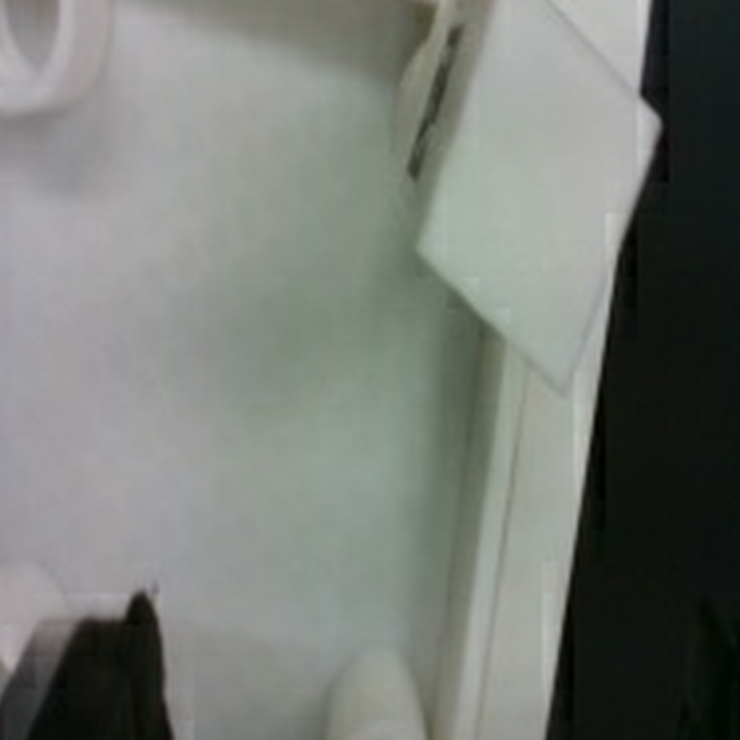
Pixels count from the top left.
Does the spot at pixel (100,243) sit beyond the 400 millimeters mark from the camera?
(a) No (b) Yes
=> a
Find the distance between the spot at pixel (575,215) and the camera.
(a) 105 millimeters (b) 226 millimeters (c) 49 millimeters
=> a
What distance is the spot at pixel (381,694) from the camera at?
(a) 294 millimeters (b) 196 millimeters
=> b
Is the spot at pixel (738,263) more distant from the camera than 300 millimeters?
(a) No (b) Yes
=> a
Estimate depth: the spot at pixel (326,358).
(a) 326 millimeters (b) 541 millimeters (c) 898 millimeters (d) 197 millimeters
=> d
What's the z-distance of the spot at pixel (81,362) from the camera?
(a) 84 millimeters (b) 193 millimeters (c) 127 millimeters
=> b
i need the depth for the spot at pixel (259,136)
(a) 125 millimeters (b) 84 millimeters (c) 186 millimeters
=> c
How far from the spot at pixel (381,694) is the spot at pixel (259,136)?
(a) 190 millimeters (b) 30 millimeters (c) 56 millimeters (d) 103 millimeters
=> d
